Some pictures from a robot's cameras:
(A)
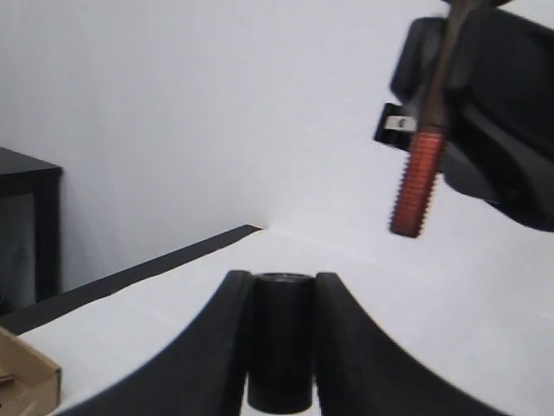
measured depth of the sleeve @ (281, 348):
10.8 cm
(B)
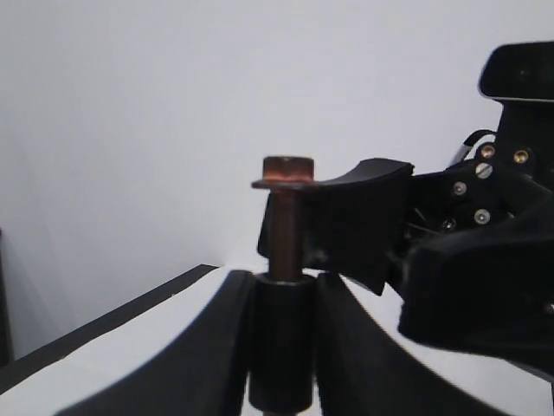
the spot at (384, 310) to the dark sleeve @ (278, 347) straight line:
65.3 cm
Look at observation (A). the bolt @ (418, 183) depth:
11.2 cm
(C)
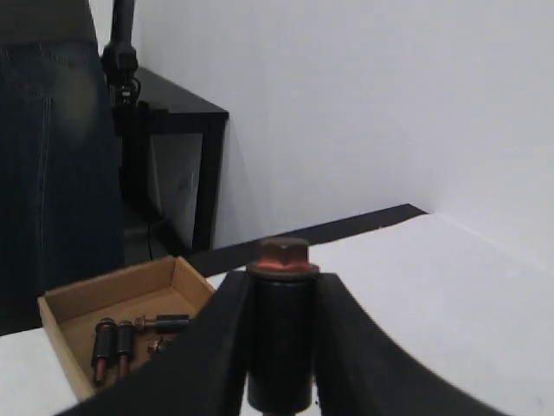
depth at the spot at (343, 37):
97.8 cm
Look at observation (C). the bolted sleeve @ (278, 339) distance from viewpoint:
10.9 cm
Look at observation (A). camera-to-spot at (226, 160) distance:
96.1 cm
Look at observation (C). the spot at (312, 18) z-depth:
104.5 cm
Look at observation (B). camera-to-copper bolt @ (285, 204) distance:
11.4 cm
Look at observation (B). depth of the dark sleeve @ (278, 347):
10.8 cm
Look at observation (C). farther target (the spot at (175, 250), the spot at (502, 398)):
the spot at (175, 250)
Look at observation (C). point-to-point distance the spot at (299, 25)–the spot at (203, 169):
62.3 cm
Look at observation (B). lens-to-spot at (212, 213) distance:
91.9 cm
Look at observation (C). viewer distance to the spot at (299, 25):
108.5 cm
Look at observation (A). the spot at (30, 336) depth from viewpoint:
51.7 cm
